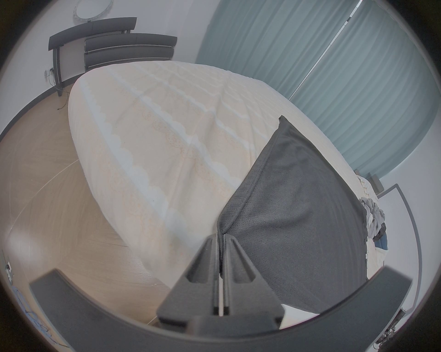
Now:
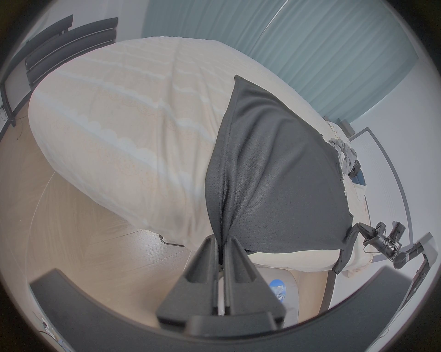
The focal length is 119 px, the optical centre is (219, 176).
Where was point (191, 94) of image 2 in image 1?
[235, 136]
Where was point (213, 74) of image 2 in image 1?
[258, 116]
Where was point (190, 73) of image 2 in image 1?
[237, 111]
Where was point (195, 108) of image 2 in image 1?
[236, 154]
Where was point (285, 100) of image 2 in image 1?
[323, 153]
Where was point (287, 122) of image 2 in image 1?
[325, 181]
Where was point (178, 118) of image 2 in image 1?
[217, 163]
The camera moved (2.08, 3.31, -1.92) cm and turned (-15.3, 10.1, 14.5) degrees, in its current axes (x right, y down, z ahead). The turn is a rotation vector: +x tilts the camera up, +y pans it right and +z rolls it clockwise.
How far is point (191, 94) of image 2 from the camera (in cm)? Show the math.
Same point in image 1: (235, 136)
Lens distortion: too large to triangulate
Depth by eye ~ 18.3 cm
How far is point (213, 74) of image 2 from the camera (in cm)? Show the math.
Same point in image 1: (258, 116)
Lens distortion: too large to triangulate
Depth by eye ~ 25.7 cm
